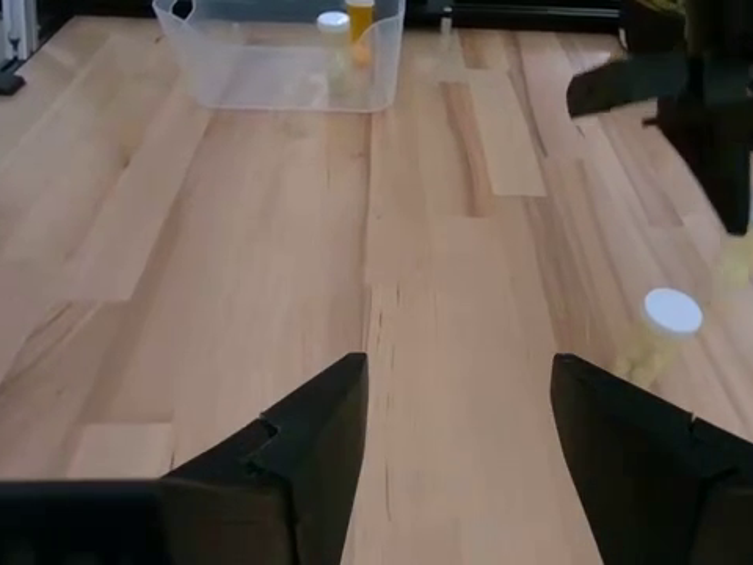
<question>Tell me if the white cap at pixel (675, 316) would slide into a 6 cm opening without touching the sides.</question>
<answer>yes</answer>
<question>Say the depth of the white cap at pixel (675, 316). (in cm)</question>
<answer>23.2 cm</answer>
